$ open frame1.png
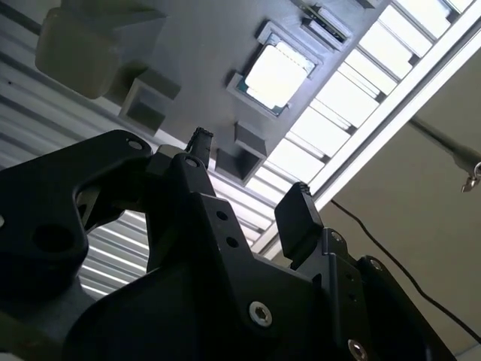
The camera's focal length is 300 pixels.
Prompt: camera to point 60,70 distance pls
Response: 127 mm

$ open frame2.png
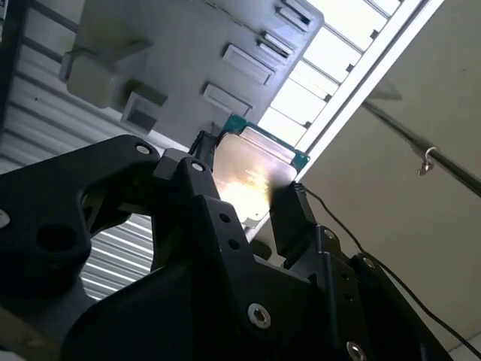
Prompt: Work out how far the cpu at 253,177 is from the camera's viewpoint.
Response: 145 mm

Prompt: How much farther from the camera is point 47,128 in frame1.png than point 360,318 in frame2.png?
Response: 216 mm

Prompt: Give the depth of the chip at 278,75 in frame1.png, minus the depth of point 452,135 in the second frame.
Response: -1038 mm

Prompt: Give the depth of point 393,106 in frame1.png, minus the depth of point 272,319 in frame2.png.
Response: 225 mm

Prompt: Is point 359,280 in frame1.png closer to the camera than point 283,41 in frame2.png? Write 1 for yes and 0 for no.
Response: 1

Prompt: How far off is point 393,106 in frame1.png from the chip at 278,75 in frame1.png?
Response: 125 mm

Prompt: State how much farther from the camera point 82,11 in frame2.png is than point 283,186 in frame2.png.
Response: 152 mm

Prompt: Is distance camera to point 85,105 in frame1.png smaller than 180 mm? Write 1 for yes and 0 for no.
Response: 0

